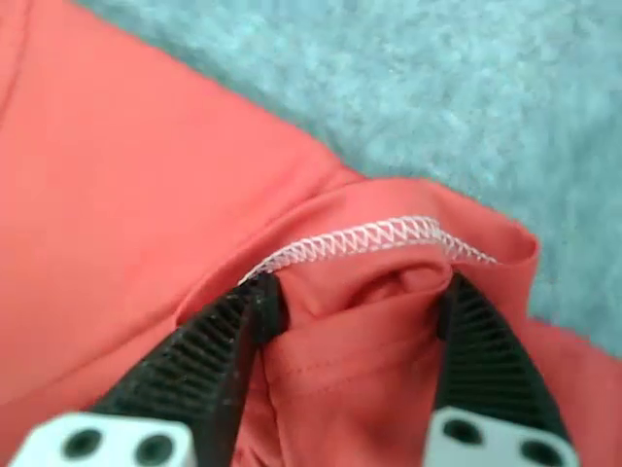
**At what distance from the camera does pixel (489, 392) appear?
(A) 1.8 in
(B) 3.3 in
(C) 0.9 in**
(B)

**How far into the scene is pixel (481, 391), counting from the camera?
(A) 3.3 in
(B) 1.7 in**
(A)

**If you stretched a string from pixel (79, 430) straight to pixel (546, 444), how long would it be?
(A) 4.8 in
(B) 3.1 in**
(B)

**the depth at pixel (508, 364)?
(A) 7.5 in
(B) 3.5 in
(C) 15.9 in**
(B)

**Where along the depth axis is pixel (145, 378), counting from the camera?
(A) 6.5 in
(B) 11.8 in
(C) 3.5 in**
(C)

